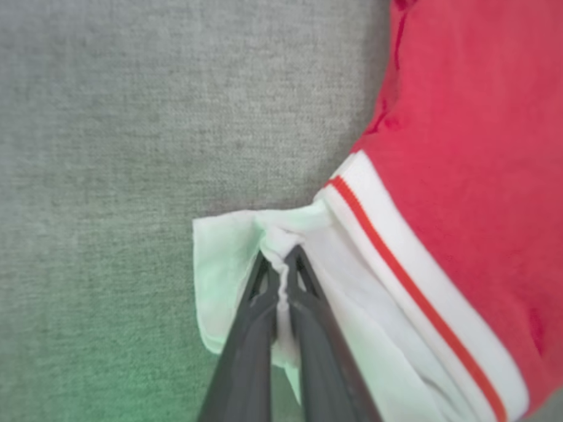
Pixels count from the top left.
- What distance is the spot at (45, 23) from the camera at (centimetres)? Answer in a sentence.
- In this image, the depth of the spot at (45, 23) is roughly 9.9 centimetres.
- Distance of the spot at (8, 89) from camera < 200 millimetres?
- Yep.
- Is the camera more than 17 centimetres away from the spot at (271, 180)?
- Nope.
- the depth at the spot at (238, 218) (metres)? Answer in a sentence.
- From where the picture was taken, the spot at (238, 218) is about 0.100 metres away.
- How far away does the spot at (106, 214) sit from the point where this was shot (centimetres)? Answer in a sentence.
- From the lens, the spot at (106, 214) is about 9.7 centimetres away.
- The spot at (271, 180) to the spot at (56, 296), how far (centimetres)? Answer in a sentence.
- From the spot at (271, 180) to the spot at (56, 296) it is 7.9 centimetres.
